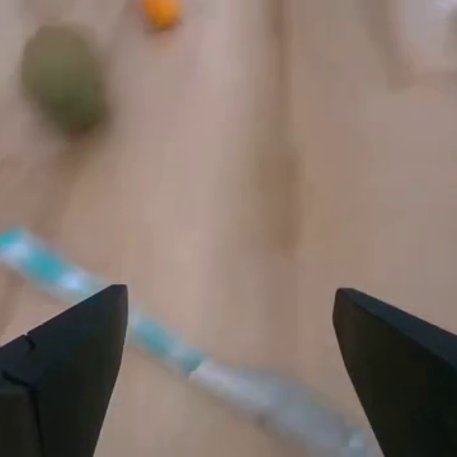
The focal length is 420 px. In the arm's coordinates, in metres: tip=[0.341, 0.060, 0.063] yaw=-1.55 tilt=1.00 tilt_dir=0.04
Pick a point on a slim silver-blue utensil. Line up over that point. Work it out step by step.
Slim silver-blue utensil: at (166, 349)
Where the gripper would land: (235, 388)
Offset right in the picture ≈ -0.029 m
Offset up in the picture ≈ 0.017 m
Picture right, in the arm's axes = (cos(yaw), sin(yaw)) = (cos(-1.55), sin(-1.55)) = (0.021, -1.000)
Picture up, in the arm's axes = (-sin(yaw), cos(yaw)) = (1.000, 0.021)
Move = offset right × picture right + offset up × picture up = -0.029 × (0.021, -1.000) + 0.017 × (1.000, 0.021) = (0.016, 0.029) m
Goal = tip + move = (0.341, 0.060) + (0.016, 0.029) = (0.357, 0.089) m
Length of the move = √(0.016² + 0.029²) = 0.033 m
Lined up before moving (within 0.02 m)? 0.033 ≥ 0.02, so no
